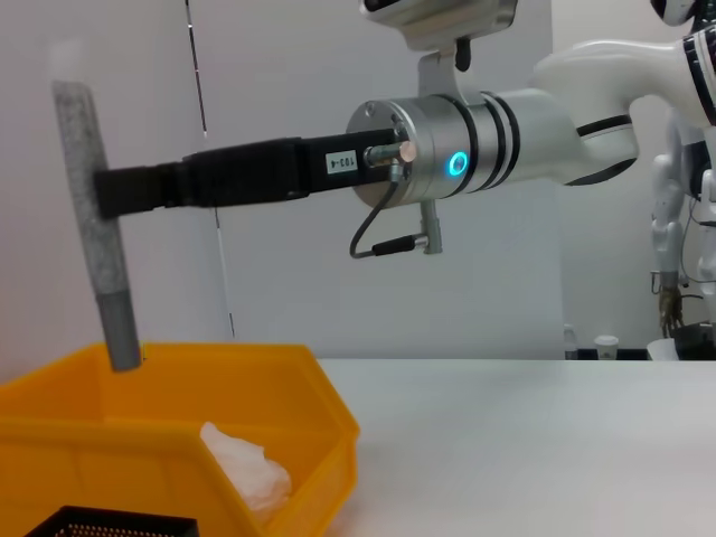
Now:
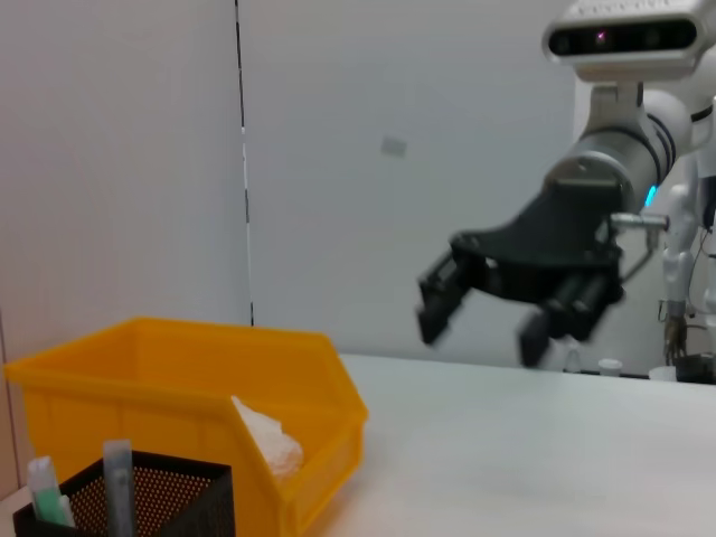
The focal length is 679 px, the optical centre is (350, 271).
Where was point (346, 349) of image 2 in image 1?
[334, 354]
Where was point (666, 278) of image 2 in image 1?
[656, 249]
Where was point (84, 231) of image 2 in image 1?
[32, 252]
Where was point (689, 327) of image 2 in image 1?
[684, 297]
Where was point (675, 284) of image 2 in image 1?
[666, 255]
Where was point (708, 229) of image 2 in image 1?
[697, 197]
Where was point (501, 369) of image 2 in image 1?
[497, 361]
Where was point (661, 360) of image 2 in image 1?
[659, 332]
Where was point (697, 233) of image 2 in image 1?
[684, 201]
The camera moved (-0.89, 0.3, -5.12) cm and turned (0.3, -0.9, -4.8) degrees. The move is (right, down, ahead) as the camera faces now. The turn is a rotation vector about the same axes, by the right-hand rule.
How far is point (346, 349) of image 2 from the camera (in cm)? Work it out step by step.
In image 1: (334, 354)
Lens distortion: small
With the camera's turn undone = (334, 354) rotated by (-0.3, 0.9, 4.8) degrees = (338, 356)
Parallax in x = 338 - 346 = -8 px, too small to triangulate
Estimated depth ≈ 87.5 cm
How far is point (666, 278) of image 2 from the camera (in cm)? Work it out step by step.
In image 1: (656, 249)
Lens distortion: small
With the camera's turn undone = (656, 249) rotated by (-0.3, 0.9, 4.8) degrees = (670, 279)
Parallax in x = 670 - 666 = 4 px, too small to triangulate
Estimated depth ≈ 214.7 cm
